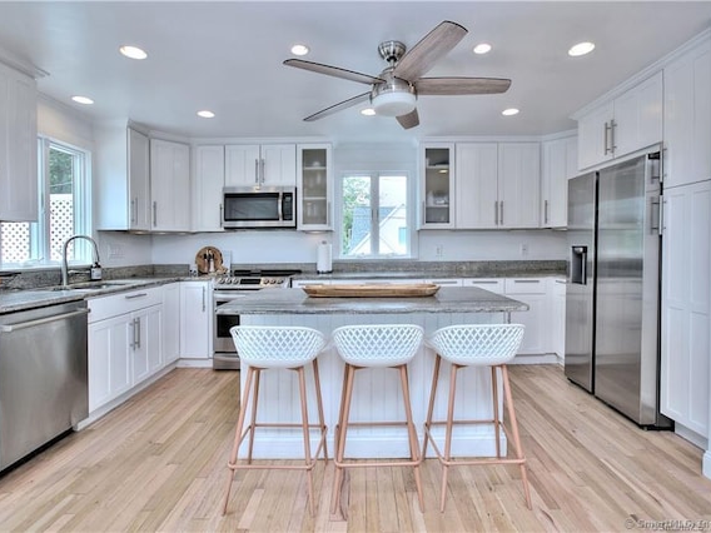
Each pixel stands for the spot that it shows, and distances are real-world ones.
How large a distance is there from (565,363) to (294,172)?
3.21 meters

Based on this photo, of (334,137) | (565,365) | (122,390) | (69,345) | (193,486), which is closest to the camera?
(193,486)

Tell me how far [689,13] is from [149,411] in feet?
13.3

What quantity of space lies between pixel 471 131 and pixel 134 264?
376 centimetres

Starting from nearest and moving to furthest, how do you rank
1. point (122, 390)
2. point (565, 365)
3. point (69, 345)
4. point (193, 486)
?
point (193, 486) < point (69, 345) < point (122, 390) < point (565, 365)

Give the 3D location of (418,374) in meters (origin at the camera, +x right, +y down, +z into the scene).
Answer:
(0.36, 0.61, 2.27)

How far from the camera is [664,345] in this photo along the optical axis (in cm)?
250

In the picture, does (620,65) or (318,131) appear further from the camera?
(318,131)

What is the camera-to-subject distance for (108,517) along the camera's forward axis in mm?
1764

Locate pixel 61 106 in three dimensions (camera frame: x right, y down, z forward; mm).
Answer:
(-2382, -1295, 3280)

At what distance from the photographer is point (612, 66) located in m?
2.61

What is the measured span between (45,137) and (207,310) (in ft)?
6.27

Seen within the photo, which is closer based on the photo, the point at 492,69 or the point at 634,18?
the point at 634,18

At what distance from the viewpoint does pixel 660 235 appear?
2513 mm

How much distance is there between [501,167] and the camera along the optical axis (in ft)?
14.0

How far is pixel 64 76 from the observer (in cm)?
275

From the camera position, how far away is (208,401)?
3135 mm

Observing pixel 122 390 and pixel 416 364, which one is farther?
pixel 122 390

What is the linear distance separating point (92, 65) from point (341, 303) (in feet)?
7.35

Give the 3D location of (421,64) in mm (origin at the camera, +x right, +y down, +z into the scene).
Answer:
(309, -950, 1898)

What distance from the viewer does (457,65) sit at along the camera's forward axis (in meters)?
2.57

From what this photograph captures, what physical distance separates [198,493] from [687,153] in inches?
127

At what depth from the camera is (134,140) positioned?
3.77 metres
